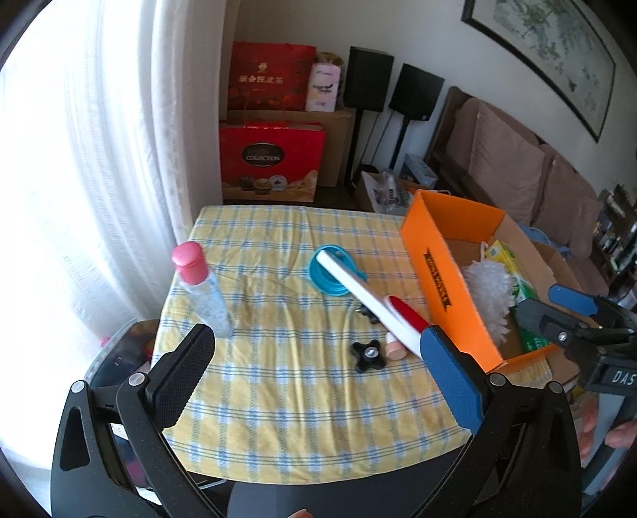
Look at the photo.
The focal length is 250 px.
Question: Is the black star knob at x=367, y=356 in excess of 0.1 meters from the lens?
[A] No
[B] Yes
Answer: [B]

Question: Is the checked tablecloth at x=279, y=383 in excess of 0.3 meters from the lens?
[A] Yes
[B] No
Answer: [B]

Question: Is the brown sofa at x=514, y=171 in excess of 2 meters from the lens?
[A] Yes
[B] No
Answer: [B]

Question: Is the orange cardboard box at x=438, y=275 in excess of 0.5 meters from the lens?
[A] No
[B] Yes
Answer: [A]

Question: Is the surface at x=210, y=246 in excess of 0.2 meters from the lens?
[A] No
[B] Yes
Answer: [B]

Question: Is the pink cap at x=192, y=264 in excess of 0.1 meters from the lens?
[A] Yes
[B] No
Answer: [A]

